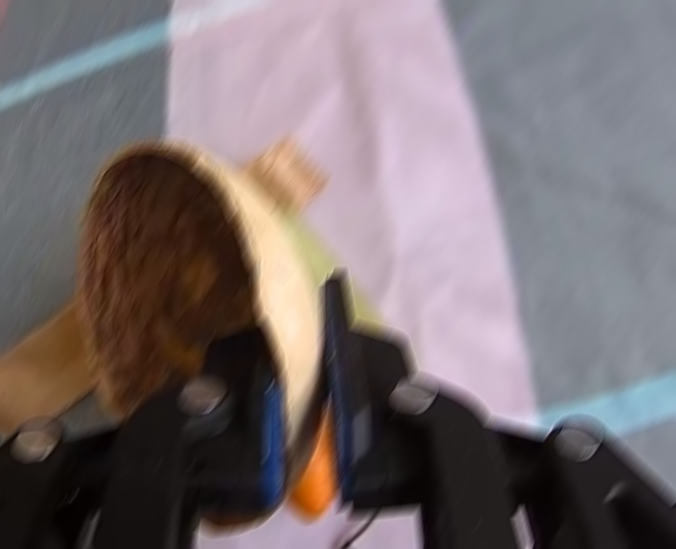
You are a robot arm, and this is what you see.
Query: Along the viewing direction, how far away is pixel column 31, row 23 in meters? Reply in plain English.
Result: It's roughly 0.286 m from the lens.
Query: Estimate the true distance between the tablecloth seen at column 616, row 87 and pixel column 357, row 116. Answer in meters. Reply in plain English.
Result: About 0.106 m apart.
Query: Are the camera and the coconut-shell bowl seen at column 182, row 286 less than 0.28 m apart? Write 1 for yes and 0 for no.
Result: 1
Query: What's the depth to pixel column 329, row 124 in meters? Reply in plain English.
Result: Depth: 0.209 m.
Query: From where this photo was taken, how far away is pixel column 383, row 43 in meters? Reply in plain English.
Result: Around 0.210 m.
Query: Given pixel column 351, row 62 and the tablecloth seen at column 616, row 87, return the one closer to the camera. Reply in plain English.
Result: The tablecloth seen at column 616, row 87 is closest.
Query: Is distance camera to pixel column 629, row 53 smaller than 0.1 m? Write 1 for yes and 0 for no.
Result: 0
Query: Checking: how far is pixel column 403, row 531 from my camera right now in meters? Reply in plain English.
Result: Depth: 0.170 m.
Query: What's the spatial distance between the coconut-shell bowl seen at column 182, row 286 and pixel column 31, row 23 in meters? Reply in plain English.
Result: The distance is about 0.265 m.
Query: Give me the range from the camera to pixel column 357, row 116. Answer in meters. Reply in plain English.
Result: It's roughly 0.206 m from the lens.
